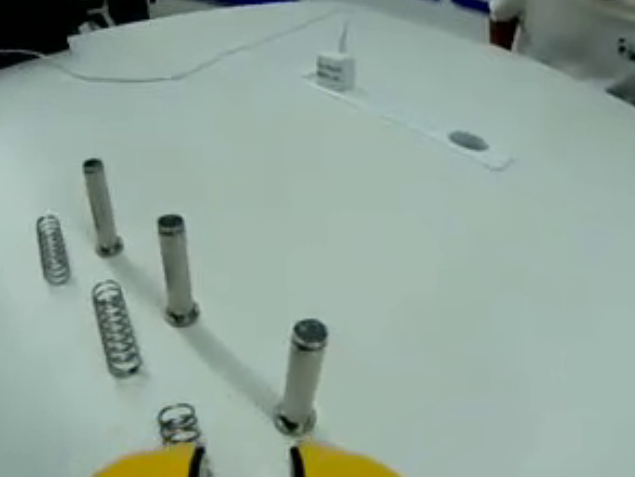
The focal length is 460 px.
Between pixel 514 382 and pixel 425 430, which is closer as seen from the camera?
pixel 425 430

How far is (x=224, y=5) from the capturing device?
3.131m

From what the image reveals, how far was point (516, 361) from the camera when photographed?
216 millimetres

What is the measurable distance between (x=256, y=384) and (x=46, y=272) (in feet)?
0.438

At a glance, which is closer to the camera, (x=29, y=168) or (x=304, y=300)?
(x=304, y=300)

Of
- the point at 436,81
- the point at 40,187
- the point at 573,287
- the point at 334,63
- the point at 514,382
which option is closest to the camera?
the point at 514,382

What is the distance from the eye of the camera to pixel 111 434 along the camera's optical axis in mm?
159

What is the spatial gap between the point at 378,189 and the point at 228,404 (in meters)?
0.201

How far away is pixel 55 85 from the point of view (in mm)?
470

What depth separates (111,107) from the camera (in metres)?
0.419

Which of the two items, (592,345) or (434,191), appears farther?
(434,191)

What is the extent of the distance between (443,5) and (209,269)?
2.282 metres

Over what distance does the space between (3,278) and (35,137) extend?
20.0 centimetres

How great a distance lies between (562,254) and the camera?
295 millimetres

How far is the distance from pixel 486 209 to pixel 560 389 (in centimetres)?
16.1

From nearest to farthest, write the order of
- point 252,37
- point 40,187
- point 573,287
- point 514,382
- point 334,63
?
point 514,382 < point 573,287 < point 40,187 < point 334,63 < point 252,37

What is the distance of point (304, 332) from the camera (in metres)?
0.142

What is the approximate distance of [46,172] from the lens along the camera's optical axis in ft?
1.015

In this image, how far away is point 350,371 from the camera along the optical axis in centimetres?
20.2

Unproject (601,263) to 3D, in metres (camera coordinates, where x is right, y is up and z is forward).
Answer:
(0.213, -0.019, 0.292)

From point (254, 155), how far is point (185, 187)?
0.071 meters

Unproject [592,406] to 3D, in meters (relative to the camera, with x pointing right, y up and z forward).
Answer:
(0.145, -0.085, 0.194)

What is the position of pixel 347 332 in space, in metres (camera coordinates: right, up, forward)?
(0.015, -0.046, 0.221)
